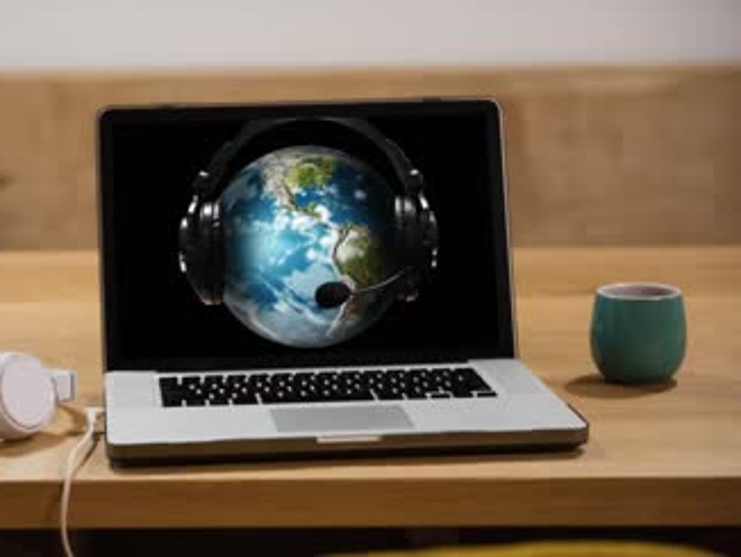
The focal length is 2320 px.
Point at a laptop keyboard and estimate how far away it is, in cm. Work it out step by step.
Pixel: (321, 387)
Edge pixels: (162, 392), (485, 383)
Apparent size = √((485 − 162)² + (392 − 383)²) = 323 px
Real size ≈ 26.0 cm
Depth = focal length × real size / apparent size = 2320 × 26.0 / 323 = 186.7 cm
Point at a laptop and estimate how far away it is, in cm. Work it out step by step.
Pixel: (312, 285)
Edge pixels: (103, 244), (585, 421)
Apparent size = √((585 − 103)² + (421 − 244)²) = 513 px
Real size ≈ 42.9 cm
Depth = focal length × real size / apparent size = 2320 × 42.9 / 513 = 194.0 cm
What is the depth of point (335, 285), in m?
1.922
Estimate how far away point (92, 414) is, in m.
1.852
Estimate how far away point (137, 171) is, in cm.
196.9
